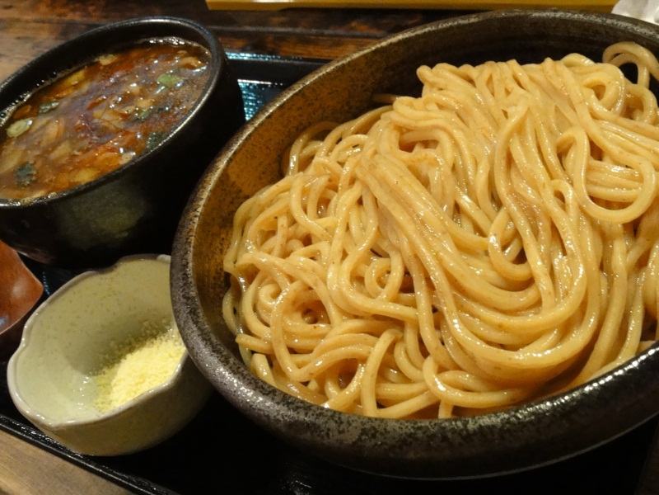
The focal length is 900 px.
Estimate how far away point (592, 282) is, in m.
0.29
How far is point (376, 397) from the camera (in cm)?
30.4
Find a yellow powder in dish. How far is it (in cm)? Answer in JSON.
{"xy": [137, 365], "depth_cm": 35.8}
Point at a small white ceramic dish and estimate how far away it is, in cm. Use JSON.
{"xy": [83, 351], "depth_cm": 37.0}
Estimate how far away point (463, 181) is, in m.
0.32
